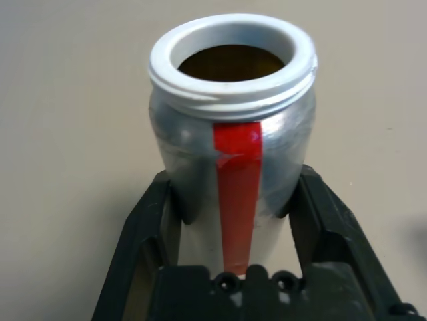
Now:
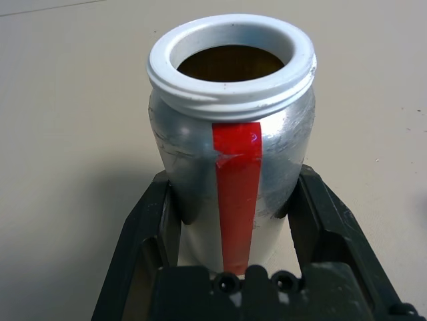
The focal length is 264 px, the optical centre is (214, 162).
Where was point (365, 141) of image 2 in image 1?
[337, 178]
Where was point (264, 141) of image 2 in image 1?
moved
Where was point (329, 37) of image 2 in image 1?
hidden
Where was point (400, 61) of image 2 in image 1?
[359, 81]
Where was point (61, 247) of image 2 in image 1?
out of view
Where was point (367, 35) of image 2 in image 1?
[323, 61]
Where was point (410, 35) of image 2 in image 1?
[364, 51]
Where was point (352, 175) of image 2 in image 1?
hidden
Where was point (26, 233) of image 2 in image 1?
out of view
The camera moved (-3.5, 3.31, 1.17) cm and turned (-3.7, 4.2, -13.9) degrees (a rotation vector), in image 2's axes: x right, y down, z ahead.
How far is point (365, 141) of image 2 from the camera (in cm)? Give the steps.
Match in image 1: (337, 178)
Lens distortion: small
With the camera's turn undone = (337, 178) rotated by (3.7, -4.2, 13.9) degrees = (309, 187)
Shift in x = 309 - 365 = -56 px
Pixels from centre = 309 - 214 = 95 px
Depth = (focal length · move right - pixels from centre · move ahead) / shift = (264 · (-3.5) - 95 · 1.17) / (-56) = (-924 - 111.15) / (-56) = -1035.15 / (-56) = 18.5 cm
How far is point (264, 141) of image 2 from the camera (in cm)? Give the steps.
Match in image 1: it moved, so can't triangulate
Depth ≈ 7.1 cm
